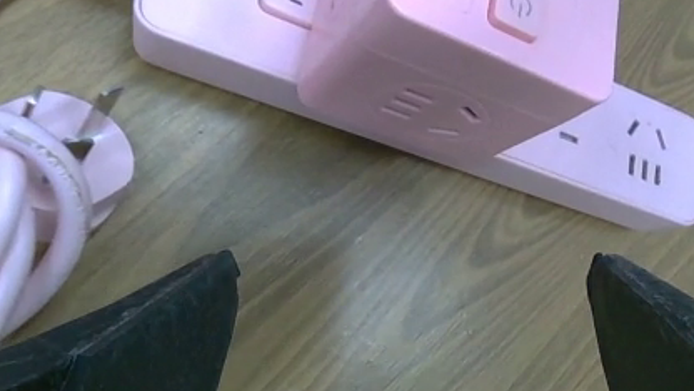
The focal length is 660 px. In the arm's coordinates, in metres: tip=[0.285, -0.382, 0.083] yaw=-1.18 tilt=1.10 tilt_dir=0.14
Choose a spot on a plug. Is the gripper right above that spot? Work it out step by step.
Plug: at (464, 22)
Spot straight below the gripper: (328, 276)
Gap right in the picture ≈ 0.000 m
Gap up in the picture ≈ 0.048 m
Picture right, in the arm's axes = (cos(yaw), sin(yaw)) = (cos(-1.18), sin(-1.18)) = (0.381, -0.925)
Picture up, in the arm's axes = (-sin(yaw), cos(yaw)) = (0.925, 0.381)
Move = gap right × picture right + gap up × picture up = 0.000 × (0.381, -0.925) + 0.048 × (0.925, 0.381) = (0.044, 0.018) m
Target = tip + move = (0.285, -0.382) + (0.044, 0.018) = (0.329, -0.364) m
Length of the move = √(0.044² + 0.018²) = 0.048 m
Lined up (within 0.02 m)? 0.048 ≥ 0.02, so no
